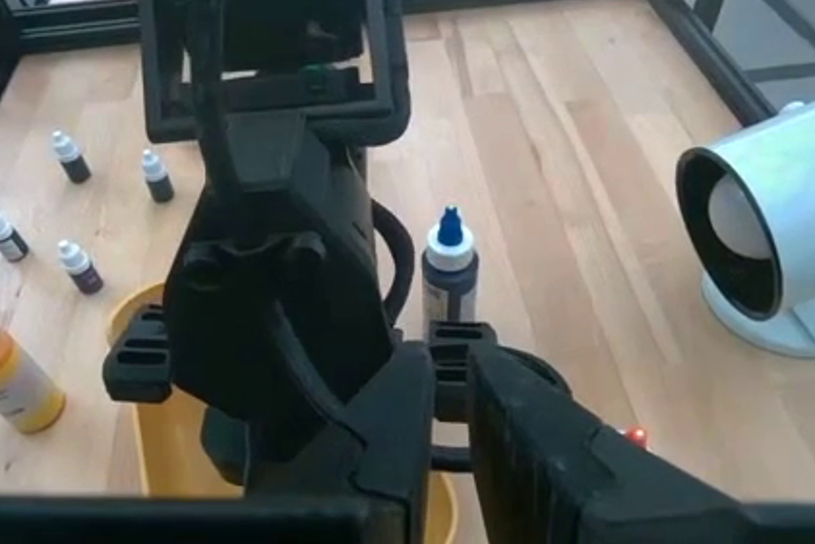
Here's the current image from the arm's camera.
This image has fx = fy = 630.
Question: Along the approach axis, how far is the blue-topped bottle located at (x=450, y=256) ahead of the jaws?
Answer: That'd be 24.8 centimetres.

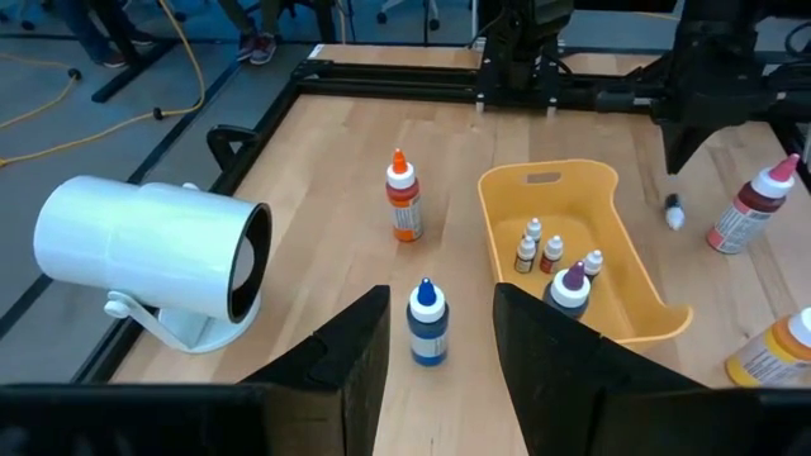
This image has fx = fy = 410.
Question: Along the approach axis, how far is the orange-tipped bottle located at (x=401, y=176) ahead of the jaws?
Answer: That'd be 30.9 centimetres.

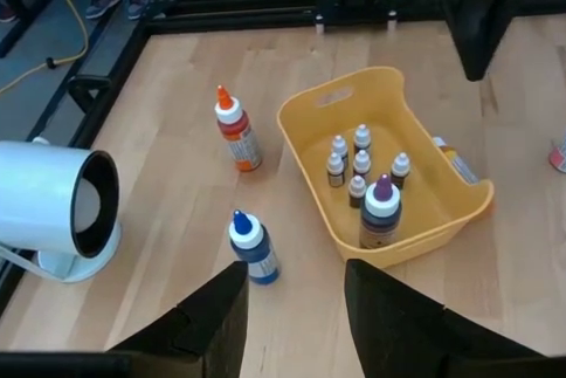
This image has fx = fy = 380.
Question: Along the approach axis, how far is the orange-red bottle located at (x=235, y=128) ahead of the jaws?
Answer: That'd be 32.3 centimetres.

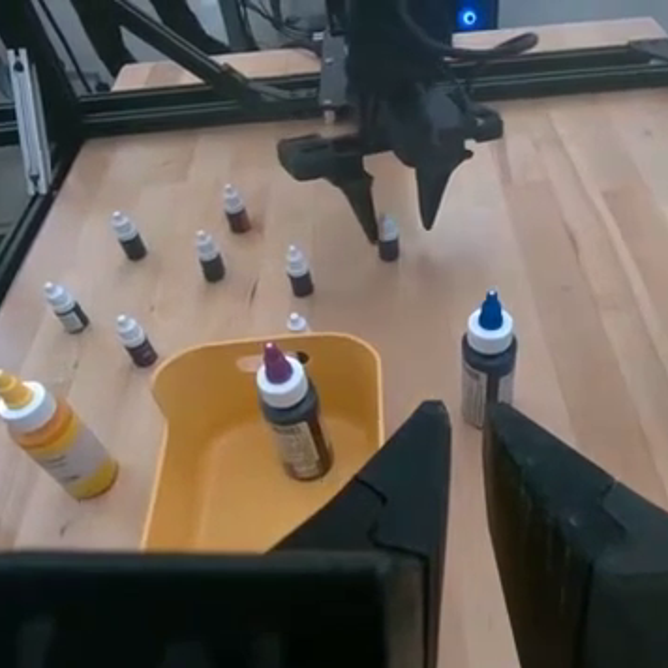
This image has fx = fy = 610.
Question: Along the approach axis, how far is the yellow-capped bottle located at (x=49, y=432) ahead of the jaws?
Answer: That'd be 22.0 centimetres.

